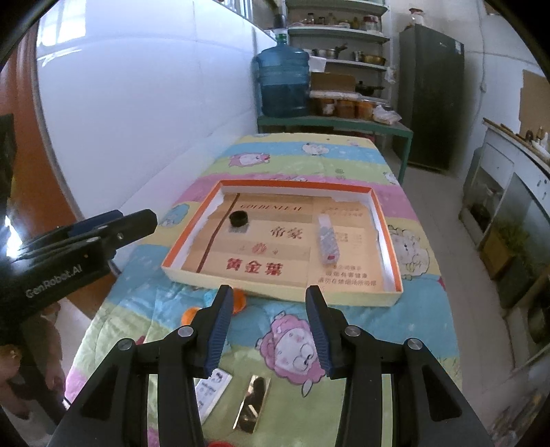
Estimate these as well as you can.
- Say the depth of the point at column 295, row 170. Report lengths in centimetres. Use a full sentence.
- In camera coordinates, the point at column 295, row 170 has a depth of 49.2cm.
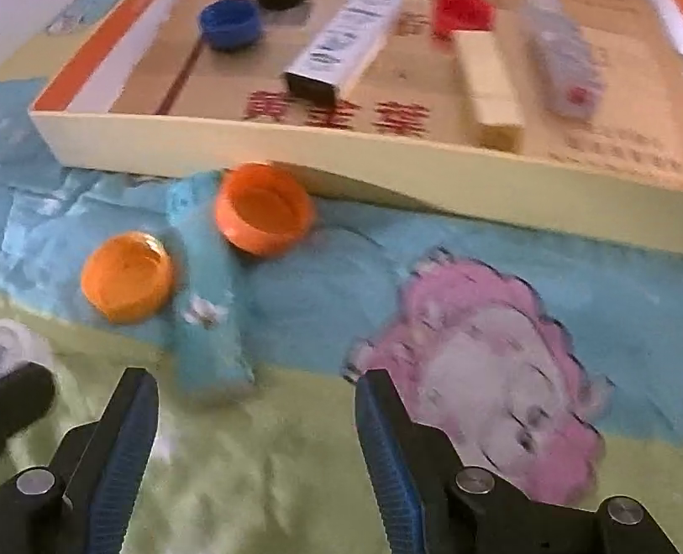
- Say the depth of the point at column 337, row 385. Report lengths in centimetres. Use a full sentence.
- In camera coordinates, the point at column 337, row 385 has a depth of 14.6cm.
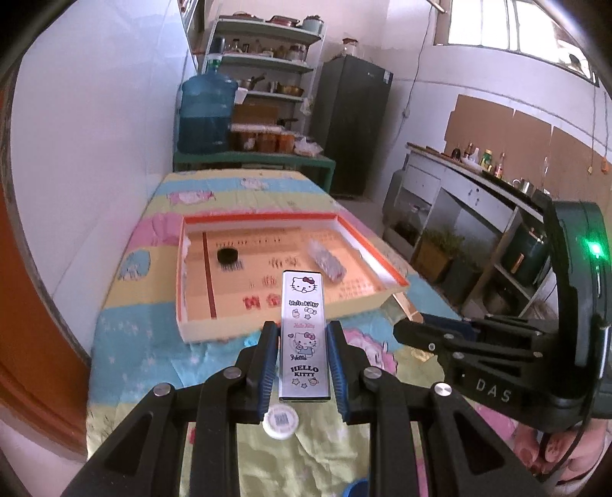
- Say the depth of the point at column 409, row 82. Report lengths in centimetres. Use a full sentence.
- In camera coordinates, the point at column 409, row 82 has a depth of 162.1cm.
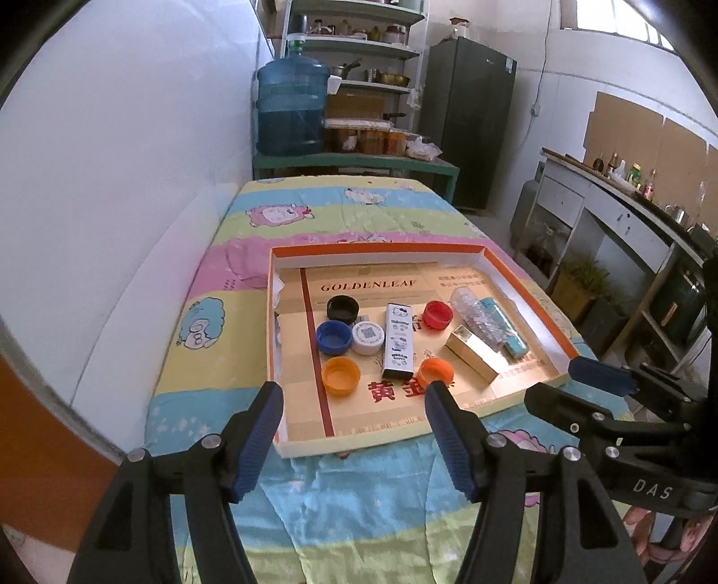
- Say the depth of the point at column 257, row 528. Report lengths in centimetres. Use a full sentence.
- In camera coordinates, the point at column 257, row 528 has a depth of 12.7cm.
